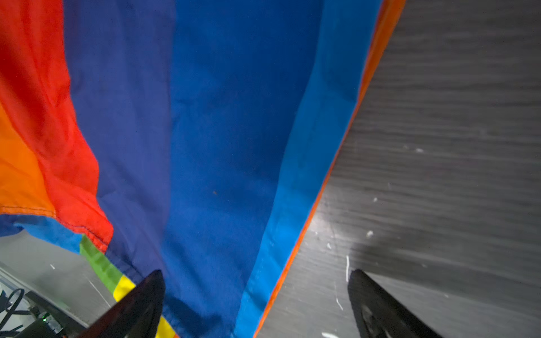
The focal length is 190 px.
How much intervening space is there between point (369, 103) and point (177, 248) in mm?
136

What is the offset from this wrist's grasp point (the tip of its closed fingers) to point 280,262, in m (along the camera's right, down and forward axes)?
(0.012, 0.001, 0.017)

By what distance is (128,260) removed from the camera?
0.172m

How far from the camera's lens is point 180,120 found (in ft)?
0.307

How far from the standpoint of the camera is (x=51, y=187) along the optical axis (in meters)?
0.181

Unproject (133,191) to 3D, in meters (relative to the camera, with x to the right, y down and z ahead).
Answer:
(-0.086, 0.013, 0.127)

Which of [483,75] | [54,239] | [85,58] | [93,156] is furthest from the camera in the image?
[54,239]

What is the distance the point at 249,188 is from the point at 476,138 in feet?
0.296

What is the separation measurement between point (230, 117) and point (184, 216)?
0.218 ft

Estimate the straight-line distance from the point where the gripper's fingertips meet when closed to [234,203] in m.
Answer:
0.037

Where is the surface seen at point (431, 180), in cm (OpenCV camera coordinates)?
(6.7, 0.4, 7.5)

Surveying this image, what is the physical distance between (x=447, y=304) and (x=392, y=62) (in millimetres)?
105

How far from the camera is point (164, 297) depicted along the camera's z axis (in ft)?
0.531

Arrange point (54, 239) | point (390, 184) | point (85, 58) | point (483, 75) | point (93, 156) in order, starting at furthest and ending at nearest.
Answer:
1. point (54, 239)
2. point (93, 156)
3. point (85, 58)
4. point (390, 184)
5. point (483, 75)

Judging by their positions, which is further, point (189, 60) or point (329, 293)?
point (329, 293)

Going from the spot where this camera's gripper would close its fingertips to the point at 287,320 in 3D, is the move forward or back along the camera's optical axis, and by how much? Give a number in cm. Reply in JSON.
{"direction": "forward", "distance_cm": 3.9}

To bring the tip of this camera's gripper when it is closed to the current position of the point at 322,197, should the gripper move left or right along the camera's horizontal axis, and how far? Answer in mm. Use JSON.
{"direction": "right", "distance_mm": 31}

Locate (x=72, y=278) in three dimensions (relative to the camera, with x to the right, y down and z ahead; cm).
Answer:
(-28.0, 15.0, 27.9)

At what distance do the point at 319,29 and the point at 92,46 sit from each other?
0.114 m

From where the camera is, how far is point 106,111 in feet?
0.366

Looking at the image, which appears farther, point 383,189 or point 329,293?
point 329,293

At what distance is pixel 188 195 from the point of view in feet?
0.359

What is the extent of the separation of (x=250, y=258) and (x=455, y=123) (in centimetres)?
11.1

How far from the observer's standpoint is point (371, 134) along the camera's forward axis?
0.254 feet

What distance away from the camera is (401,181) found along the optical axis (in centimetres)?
7.9

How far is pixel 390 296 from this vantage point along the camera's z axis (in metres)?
0.073

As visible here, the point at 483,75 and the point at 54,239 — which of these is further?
the point at 54,239
